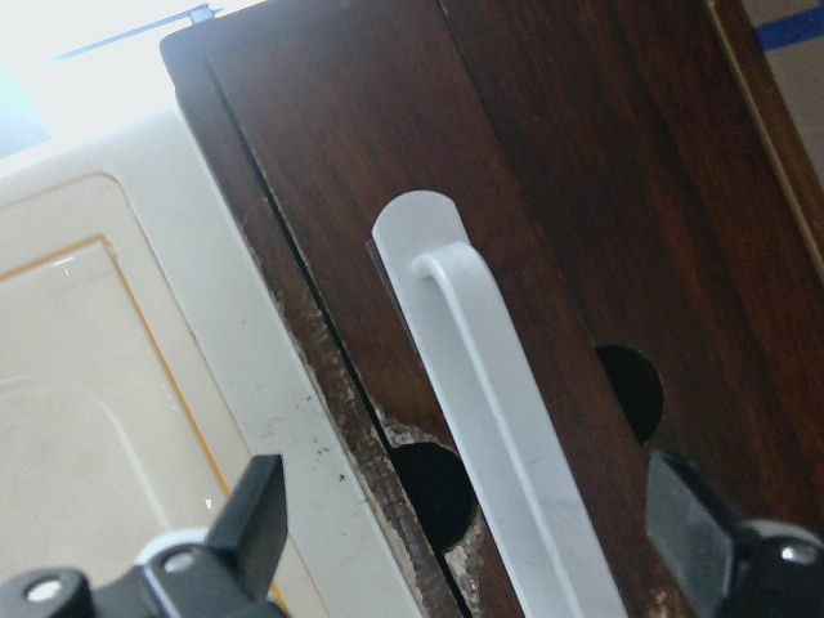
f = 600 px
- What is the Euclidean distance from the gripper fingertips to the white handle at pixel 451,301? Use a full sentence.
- The distance from the fingertips to the white handle at pixel 451,301 is 4.2 cm.
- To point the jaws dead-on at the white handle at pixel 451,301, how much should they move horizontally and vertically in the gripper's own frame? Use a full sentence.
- In the gripper's frame, pointing the fingers straight at the white handle at pixel 451,301 calls for a shift of 0.4 cm left and 3.6 cm up.
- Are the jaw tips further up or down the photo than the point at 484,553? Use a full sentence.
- The jaw tips are further up in the photo.
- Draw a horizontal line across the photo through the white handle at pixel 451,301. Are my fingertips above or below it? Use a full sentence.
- In the photo, the fingertips are below the white handle at pixel 451,301.
